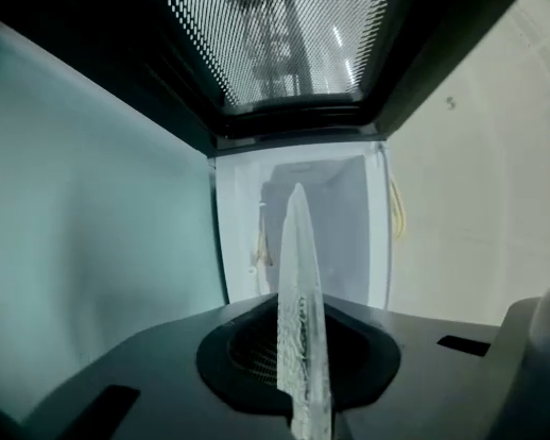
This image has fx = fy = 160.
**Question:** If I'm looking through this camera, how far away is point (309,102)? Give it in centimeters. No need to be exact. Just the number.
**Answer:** 13

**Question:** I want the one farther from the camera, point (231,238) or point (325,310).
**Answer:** point (231,238)

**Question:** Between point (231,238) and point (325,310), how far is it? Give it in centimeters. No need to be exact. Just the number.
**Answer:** 17

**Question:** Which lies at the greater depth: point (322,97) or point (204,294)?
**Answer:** point (204,294)

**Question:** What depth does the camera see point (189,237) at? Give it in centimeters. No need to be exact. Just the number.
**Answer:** 19

